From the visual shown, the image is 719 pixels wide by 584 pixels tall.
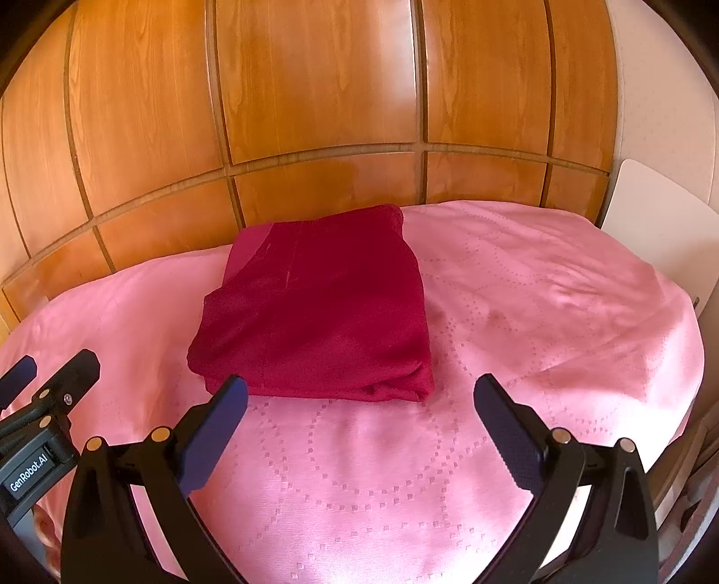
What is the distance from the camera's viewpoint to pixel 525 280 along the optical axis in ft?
1.044

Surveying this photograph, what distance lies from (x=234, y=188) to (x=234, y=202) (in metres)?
0.029

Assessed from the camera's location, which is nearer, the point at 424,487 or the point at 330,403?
the point at 424,487

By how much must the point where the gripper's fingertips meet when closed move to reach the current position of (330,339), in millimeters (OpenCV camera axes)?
(-20, -6, 78)

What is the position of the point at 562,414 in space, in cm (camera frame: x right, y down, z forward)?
(18.0, 10.1, 17.8)

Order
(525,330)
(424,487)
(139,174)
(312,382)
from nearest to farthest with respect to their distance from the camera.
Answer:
1. (424,487)
2. (312,382)
3. (525,330)
4. (139,174)

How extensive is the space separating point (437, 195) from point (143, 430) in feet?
1.949

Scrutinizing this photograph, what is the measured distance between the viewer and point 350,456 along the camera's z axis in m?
0.184

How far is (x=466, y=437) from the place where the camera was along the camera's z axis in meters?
0.186

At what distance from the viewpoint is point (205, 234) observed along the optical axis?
48.2cm

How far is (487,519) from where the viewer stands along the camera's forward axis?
131mm

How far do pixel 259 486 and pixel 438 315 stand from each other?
23.5 cm

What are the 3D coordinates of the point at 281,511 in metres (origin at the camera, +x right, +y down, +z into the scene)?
(-0.053, 0.150, 0.150)

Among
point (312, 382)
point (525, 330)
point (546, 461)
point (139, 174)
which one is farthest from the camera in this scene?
point (139, 174)

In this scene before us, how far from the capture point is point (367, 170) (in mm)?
464

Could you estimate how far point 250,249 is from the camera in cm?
30.1

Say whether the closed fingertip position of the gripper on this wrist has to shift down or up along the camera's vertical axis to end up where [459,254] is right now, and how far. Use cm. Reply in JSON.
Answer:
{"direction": "up", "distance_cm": 9.6}

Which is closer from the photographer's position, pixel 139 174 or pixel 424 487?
pixel 424 487

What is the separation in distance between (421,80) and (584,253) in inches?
16.09

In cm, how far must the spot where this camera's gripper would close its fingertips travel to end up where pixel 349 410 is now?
10.2

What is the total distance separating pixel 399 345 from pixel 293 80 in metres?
0.444

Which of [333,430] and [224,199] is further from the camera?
[224,199]

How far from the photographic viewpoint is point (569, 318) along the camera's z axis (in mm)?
263

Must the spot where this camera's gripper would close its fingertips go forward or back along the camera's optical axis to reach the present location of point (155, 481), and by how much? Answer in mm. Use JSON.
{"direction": "back", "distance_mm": 86}

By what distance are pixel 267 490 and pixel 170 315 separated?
29.3 cm

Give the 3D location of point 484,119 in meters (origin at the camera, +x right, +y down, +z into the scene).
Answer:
(0.246, -0.346, 0.411)

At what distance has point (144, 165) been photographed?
375 millimetres
